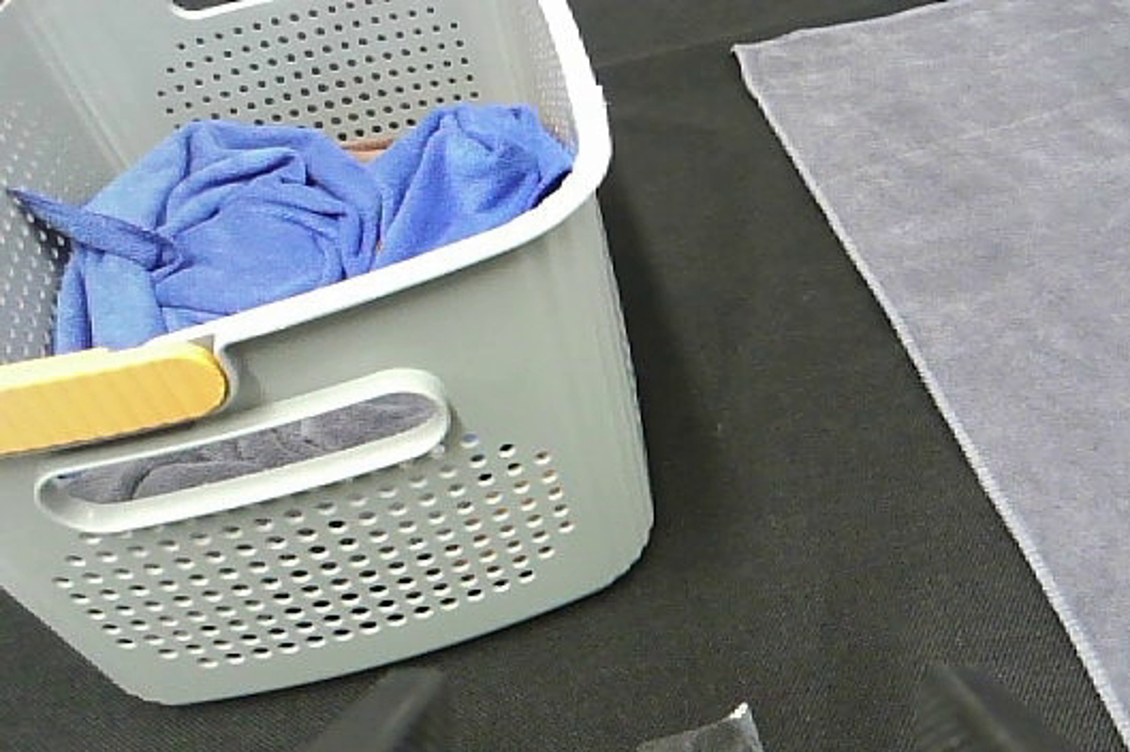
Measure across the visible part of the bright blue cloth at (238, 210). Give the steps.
True span ≈ 23.5 cm
Edges: (64, 264), (538, 119)
Span in the image = √((538 - 64)² + (264 - 119)²) = 496 px
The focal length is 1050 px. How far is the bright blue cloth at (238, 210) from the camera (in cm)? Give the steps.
Depth = focal length · true span / span in the image = 1050 · 23.5 / 496 = 49.7 cm
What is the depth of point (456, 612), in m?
0.41
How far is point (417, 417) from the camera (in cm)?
33.4
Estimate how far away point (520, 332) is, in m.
0.32
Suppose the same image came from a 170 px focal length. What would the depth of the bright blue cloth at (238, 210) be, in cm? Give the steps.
Depth = focal length · true span / span in the image = 170 · 23.5 / 496 = 8.1 cm
